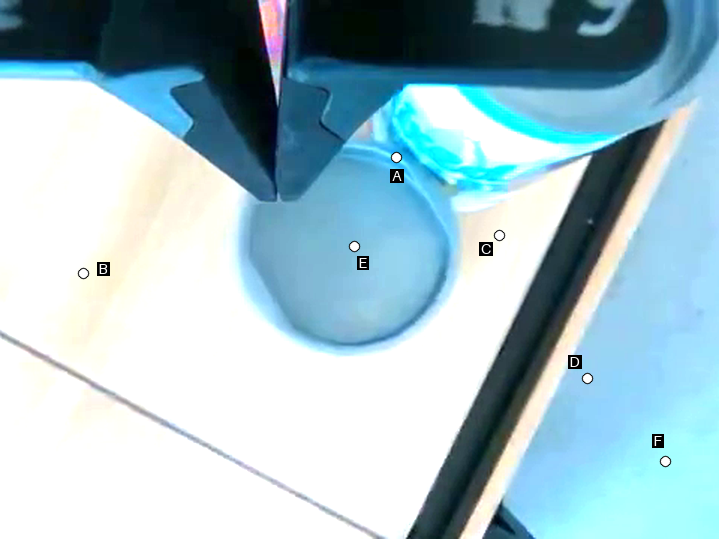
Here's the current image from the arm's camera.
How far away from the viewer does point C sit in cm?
17.9 centimeters
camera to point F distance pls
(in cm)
106.2 centimeters
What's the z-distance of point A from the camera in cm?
14.1 centimeters
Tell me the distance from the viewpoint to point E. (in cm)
14.1 centimeters
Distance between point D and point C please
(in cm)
100.8 centimeters
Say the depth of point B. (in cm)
16.5 centimeters
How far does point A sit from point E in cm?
2.8 centimeters
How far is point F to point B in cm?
123.1 centimeters
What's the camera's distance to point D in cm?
105.8 centimeters
